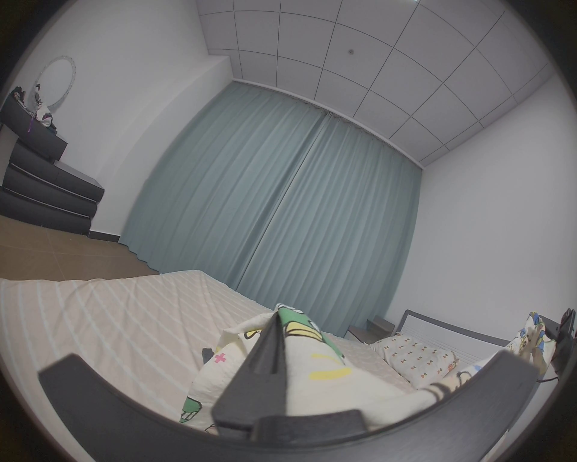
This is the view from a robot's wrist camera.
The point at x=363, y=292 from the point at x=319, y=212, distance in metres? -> 1.00 metres
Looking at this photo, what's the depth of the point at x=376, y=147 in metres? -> 1.82 metres
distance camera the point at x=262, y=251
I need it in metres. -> 1.50 metres
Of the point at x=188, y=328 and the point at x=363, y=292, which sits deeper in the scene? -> The point at x=363, y=292
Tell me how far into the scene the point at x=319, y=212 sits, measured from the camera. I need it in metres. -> 1.61 metres
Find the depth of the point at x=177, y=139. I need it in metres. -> 1.59 metres
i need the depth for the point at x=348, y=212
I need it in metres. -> 1.63 metres
